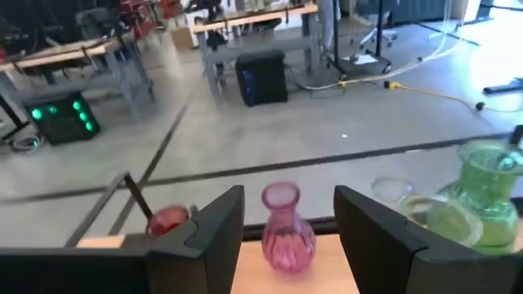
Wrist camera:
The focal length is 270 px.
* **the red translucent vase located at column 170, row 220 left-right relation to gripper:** Left
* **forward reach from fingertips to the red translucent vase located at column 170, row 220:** 0.13 meters
